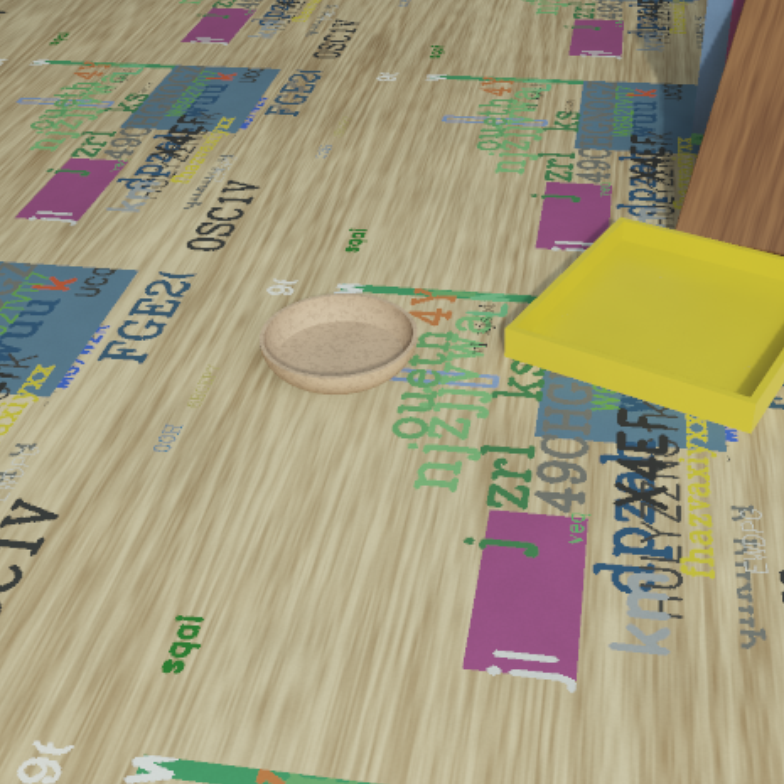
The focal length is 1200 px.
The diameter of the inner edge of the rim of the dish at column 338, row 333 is 4.9 centimeters.
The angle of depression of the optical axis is 35 deg.
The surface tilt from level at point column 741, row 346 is 0 deg.
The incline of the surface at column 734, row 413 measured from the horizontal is 90 deg.
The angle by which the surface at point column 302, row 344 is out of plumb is 90 deg.
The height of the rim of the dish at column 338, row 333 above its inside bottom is 0.8 centimeters.
